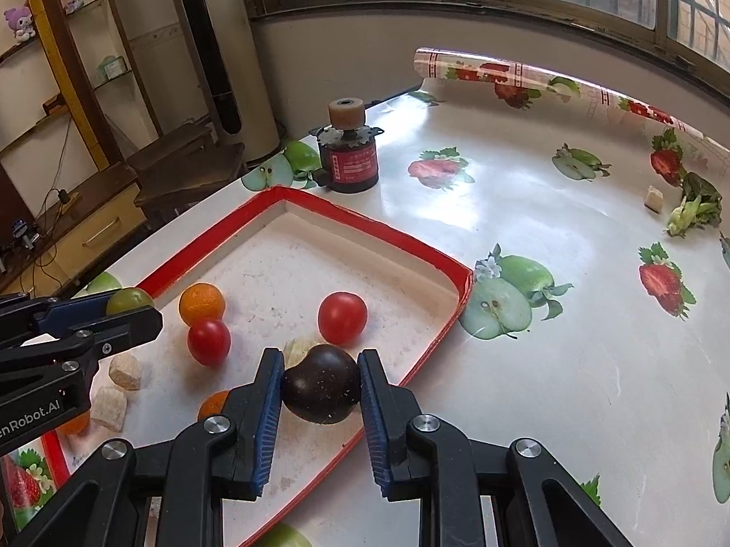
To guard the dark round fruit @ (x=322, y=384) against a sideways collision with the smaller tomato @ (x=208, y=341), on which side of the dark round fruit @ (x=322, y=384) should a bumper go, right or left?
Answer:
left
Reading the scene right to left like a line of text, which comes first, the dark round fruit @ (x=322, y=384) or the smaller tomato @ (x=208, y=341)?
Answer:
the dark round fruit
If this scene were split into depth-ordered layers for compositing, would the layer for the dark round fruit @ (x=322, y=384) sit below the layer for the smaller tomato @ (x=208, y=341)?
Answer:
no
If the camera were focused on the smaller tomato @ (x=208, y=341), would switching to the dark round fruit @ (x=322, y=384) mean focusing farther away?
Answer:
no
